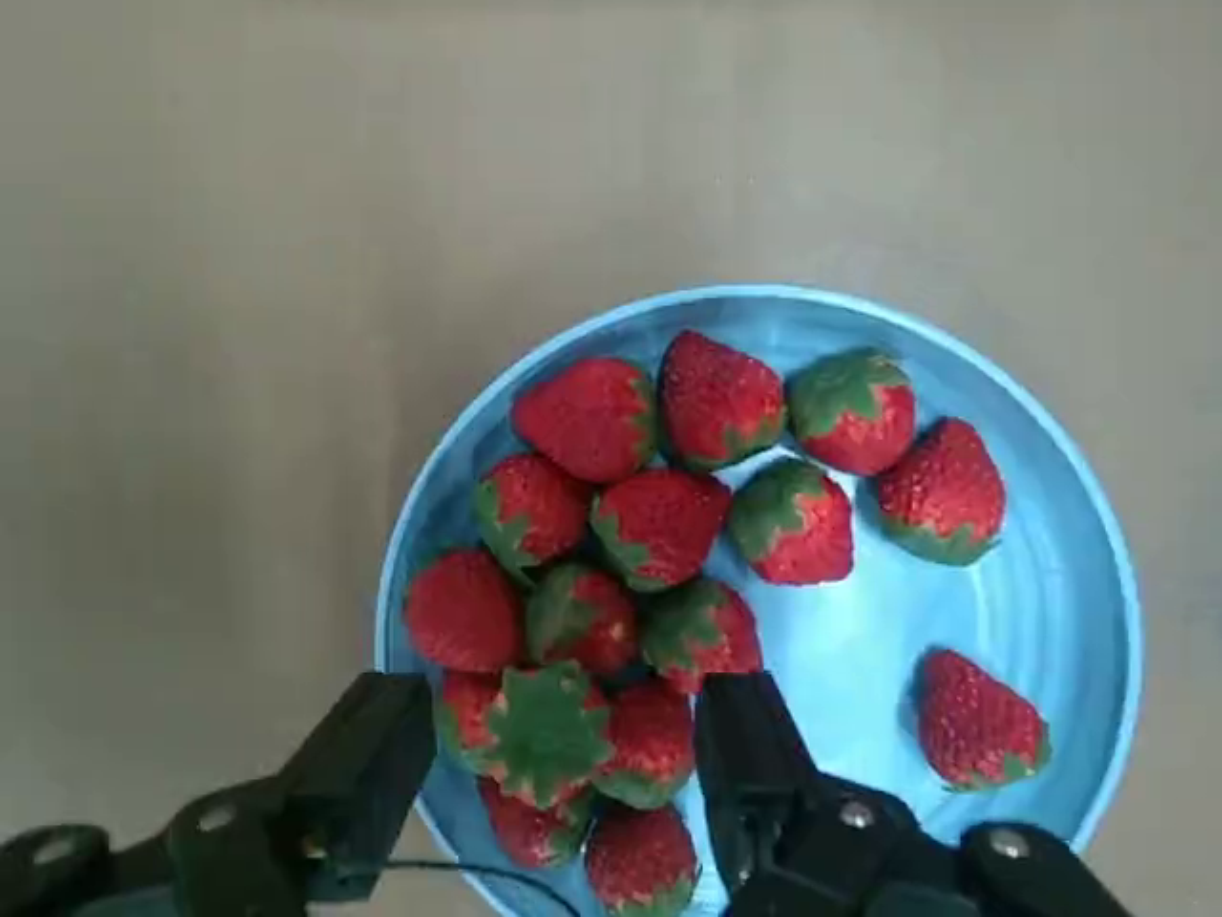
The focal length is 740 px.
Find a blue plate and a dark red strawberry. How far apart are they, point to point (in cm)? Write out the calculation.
Blue plate: pixel (1070, 574), depth: about 19.2 cm
Dark red strawberry: pixel (648, 554), depth: about 18.3 cm
Gap across the image: about 11.1 cm
Depth gap = 19.2 - 18.3 = 0.9 cm
Distance = sqrt(gap across the image^2 + depth gap^2) = sqrt(11.1^2 + 0.9^2) = 11.1 cm
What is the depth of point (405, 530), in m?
0.194
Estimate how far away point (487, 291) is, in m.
0.209
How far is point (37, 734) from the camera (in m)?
0.238
